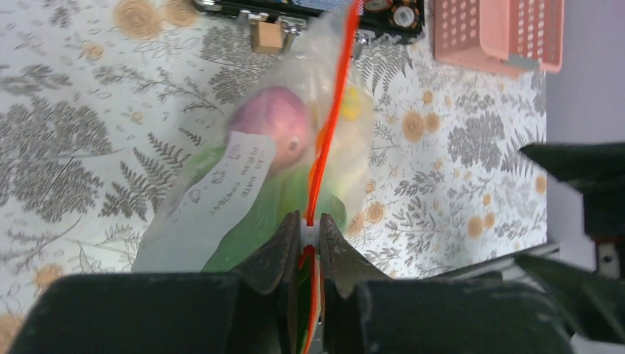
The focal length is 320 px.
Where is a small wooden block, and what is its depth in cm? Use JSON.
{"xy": [267, 40], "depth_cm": 33.7}
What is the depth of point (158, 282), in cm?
3.3
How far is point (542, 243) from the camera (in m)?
0.650
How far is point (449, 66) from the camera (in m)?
0.502
